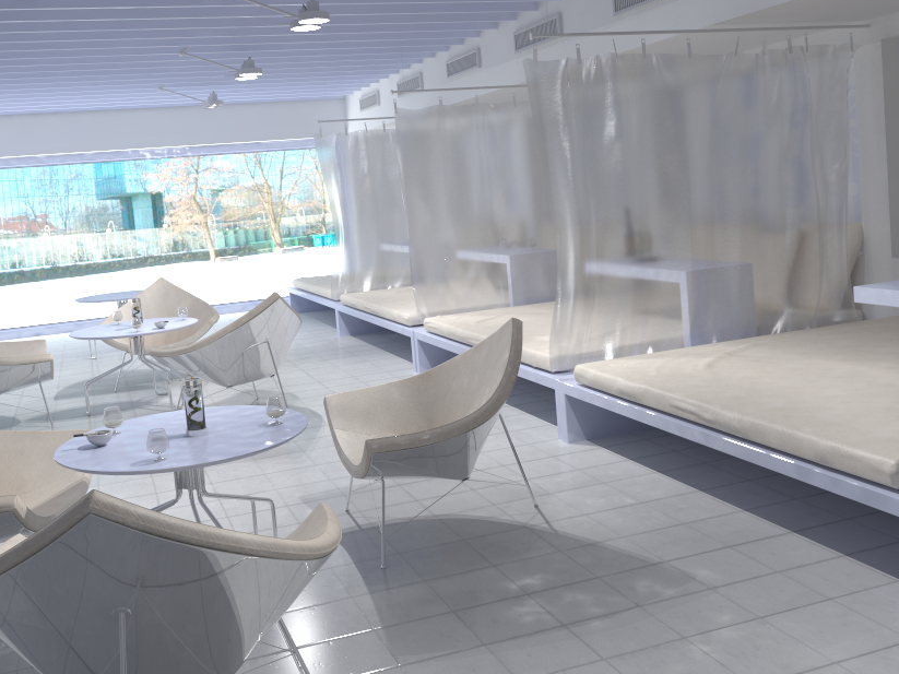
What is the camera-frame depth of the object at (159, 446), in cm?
293.6
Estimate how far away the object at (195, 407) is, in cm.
322.7
